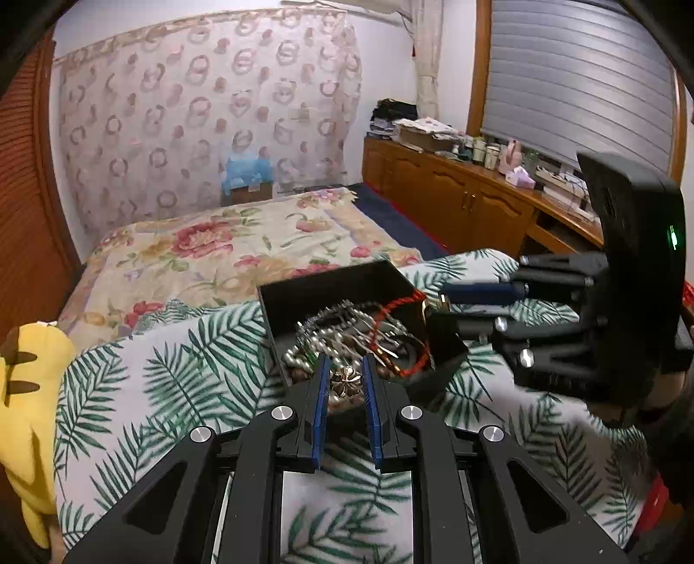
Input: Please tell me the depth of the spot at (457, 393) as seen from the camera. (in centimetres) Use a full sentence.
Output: The camera sees the spot at (457, 393) at a depth of 21.1 centimetres.
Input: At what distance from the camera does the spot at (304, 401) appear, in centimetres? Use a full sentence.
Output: Relative to the camera, the spot at (304, 401) sits at a depth of 8.1 centimetres.
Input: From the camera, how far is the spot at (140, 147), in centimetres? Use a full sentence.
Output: The distance between the lens and the spot at (140, 147) is 117.4 centimetres.
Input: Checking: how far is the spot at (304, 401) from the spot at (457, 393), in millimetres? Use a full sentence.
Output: A string stretched from the spot at (304, 401) to the spot at (457, 393) would measure 179 millimetres.
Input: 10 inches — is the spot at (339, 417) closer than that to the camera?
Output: Yes
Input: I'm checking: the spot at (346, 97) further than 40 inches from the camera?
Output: Yes
